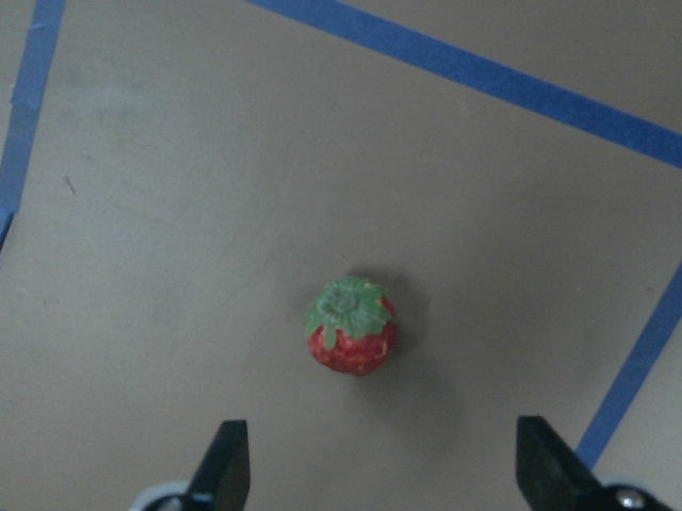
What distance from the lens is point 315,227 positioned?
6.95 inches

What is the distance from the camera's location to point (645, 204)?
0.168m

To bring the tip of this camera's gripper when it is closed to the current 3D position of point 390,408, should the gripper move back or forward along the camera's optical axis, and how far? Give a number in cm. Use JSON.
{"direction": "forward", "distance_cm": 2.8}

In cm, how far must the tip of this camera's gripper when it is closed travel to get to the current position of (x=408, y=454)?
3.8

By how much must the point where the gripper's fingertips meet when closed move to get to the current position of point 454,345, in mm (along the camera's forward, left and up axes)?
(21, -29, 25)

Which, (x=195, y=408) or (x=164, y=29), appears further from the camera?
(x=195, y=408)

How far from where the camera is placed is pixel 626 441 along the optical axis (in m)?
0.184

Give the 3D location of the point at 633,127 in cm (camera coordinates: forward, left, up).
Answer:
(16.3, -9.6, 4.3)

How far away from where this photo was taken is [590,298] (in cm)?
17.5

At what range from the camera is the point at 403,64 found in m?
0.164

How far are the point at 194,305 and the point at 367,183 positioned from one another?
0.257 ft

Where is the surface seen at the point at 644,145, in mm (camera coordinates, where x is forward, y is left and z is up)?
(164, -100, 37)

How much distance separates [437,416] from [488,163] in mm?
95

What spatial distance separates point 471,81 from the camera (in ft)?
0.537

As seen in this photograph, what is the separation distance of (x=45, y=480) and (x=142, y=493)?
42 millimetres

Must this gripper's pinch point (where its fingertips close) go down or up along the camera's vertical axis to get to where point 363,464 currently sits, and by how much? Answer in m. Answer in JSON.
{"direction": "down", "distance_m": 0.023}

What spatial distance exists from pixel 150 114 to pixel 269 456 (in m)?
0.136

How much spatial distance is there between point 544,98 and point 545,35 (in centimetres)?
2.0

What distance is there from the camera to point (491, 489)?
0.192 meters

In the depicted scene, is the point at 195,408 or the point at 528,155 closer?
the point at 528,155

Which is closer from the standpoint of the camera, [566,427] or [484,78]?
[484,78]

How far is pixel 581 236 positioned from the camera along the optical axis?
0.171m

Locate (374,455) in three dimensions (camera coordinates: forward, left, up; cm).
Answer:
(19.2, -1.2, -7.7)

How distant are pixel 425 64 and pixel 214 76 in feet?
0.233

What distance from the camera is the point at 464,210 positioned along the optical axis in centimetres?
17.2
